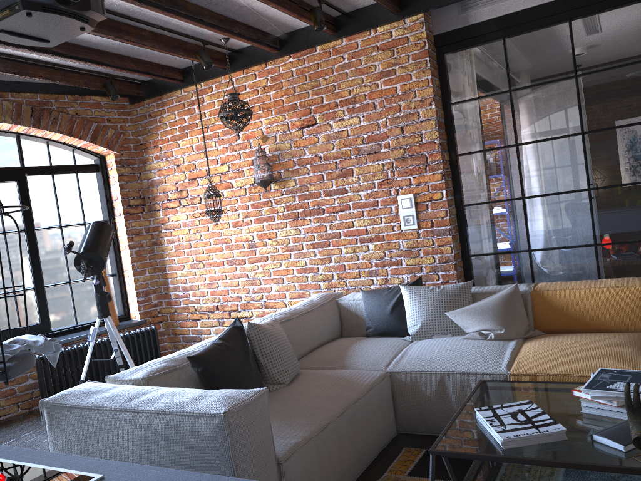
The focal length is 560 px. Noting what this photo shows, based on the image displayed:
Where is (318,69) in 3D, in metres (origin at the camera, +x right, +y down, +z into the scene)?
(-0.02, -1.37, 4.34)

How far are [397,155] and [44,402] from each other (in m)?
2.80

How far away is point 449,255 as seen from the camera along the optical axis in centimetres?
400

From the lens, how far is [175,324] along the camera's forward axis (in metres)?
5.38

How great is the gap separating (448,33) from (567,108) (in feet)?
3.27

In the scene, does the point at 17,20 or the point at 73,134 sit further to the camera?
the point at 73,134

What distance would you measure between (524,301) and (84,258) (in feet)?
10.1

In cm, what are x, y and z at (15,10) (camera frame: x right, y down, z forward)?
(-115, -88, 209)

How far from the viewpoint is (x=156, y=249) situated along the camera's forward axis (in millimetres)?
5393

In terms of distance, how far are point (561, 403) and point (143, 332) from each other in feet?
12.7

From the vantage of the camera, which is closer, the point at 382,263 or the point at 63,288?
the point at 382,263

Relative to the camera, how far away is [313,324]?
3.73 m

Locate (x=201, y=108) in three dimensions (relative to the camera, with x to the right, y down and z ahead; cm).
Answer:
(-105, -121, 493)

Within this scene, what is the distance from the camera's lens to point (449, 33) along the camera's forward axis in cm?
400

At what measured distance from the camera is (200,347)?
2.97 m

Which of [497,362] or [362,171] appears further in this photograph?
[362,171]

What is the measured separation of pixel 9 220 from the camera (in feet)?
124

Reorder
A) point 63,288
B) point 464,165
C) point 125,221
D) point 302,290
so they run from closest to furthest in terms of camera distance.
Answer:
point 464,165 → point 302,290 → point 125,221 → point 63,288

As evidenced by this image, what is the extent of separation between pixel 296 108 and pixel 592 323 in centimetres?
267

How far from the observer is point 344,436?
2.52m

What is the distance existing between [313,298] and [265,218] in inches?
38.2

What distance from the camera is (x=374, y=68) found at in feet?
13.5

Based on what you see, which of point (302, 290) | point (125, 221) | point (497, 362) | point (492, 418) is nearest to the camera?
point (492, 418)
